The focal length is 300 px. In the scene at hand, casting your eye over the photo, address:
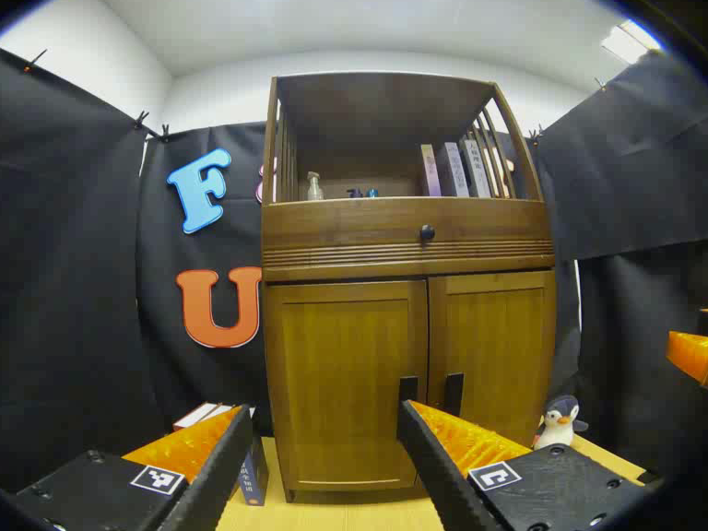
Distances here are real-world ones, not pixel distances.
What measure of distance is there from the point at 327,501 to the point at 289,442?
0.826ft

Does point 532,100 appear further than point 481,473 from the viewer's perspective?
Yes

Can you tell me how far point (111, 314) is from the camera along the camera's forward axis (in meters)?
0.682

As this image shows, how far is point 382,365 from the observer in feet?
1.514

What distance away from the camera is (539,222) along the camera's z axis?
48.8cm

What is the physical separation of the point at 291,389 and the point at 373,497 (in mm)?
406

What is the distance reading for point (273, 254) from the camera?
1.560ft

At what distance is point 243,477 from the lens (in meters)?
0.415

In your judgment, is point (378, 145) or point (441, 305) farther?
point (378, 145)

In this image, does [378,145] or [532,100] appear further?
[532,100]

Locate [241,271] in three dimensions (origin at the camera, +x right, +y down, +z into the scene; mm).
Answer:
(-366, 20, 914)

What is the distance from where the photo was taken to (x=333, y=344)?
1.517 ft

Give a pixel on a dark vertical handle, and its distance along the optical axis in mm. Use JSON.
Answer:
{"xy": [407, 389], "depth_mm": 438}

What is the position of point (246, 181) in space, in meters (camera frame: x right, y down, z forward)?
(-0.382, -0.352, 0.976)

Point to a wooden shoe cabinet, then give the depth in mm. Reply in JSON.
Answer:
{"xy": [407, 247], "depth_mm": 480}

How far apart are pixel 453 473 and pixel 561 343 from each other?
1358mm

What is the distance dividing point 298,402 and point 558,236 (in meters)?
1.301

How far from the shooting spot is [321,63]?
54.43 inches

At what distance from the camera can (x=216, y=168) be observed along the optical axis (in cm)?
96.6
